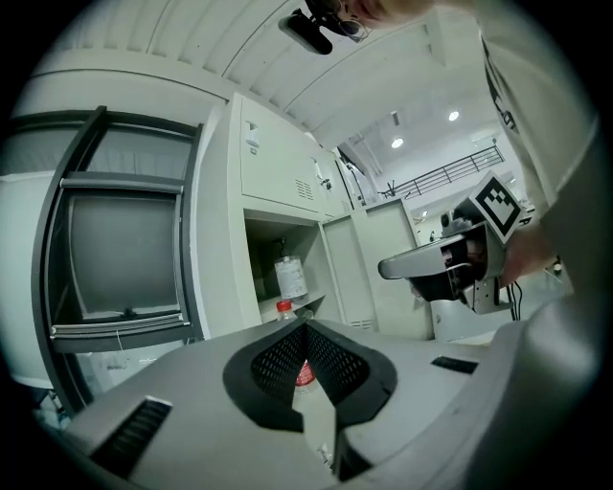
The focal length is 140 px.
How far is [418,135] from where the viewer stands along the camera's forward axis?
3838 millimetres

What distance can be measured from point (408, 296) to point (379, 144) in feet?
20.305

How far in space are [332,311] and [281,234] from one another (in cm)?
34.8

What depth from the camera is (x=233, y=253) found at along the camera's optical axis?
0.220 meters

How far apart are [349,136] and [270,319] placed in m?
1.947

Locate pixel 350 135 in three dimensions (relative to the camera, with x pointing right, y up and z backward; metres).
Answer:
(0.511, 1.303, -1.431)

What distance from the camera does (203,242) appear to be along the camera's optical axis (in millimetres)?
385

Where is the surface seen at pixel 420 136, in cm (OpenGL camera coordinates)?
(428.5, 413.8, -384.9)

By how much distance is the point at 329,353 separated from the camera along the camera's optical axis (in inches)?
2.71

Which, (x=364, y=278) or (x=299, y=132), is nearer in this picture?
(x=364, y=278)

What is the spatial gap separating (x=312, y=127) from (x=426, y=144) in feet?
19.427

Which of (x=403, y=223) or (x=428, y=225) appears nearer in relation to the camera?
(x=403, y=223)

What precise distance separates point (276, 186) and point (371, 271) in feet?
1.088

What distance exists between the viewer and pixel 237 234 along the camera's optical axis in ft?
0.766

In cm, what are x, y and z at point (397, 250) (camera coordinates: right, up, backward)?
(24.2, -1.3, -34.7)

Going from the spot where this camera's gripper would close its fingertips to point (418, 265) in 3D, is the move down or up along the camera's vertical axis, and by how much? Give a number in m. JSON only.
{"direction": "up", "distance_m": 0.033}

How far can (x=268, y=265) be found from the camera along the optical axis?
656mm

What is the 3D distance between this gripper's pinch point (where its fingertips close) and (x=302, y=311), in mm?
395

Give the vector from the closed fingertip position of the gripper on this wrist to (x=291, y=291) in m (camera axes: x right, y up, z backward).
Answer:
(-0.045, -0.060, -0.233)

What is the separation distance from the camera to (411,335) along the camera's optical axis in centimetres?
30.4

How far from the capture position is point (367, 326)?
1.190ft

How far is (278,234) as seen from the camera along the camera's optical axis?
1.885ft

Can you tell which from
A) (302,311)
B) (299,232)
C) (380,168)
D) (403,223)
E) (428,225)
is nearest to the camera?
(403,223)

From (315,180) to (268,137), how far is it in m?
0.217

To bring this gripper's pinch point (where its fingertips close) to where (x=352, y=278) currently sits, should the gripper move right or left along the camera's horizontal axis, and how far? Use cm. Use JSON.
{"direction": "right", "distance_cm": 12.3}

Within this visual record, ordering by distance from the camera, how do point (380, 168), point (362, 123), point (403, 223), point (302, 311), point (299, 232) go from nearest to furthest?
point (403, 223) < point (302, 311) < point (299, 232) < point (362, 123) < point (380, 168)

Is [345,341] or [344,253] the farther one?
[344,253]
